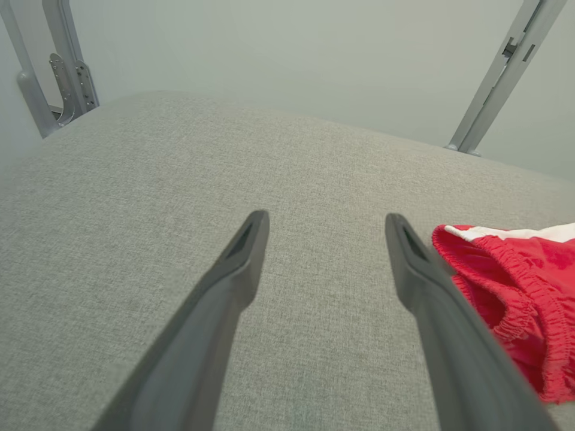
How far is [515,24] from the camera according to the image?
1.660ft

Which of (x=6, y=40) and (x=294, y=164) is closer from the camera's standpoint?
(x=294, y=164)

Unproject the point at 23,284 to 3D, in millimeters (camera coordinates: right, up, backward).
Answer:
(-166, -44, -194)

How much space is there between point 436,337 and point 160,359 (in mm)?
60

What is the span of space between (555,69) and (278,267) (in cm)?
73.7

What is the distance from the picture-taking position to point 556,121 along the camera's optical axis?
588 millimetres

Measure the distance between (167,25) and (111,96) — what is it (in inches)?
10.07

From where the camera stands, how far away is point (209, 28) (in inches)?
24.38

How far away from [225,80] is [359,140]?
0.454 meters

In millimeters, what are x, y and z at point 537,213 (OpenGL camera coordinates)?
(281, 2, -296)

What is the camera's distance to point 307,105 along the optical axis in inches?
27.17

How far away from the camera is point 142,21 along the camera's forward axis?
24.92 inches

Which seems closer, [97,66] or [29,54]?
[29,54]

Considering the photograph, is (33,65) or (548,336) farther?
(33,65)

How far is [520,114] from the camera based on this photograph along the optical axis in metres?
0.602

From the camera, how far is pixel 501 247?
0.201 m

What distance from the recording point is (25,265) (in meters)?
0.204

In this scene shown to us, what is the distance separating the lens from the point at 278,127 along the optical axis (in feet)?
1.205

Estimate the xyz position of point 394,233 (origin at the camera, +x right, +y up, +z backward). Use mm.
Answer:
(34, -6, -90)

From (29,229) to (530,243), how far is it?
1.252ft

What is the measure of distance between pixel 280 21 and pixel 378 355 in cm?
63.9

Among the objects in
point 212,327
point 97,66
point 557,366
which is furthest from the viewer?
point 97,66

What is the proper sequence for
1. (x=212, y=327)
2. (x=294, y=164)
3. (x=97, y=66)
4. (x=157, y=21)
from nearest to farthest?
(x=212, y=327)
(x=294, y=164)
(x=157, y=21)
(x=97, y=66)
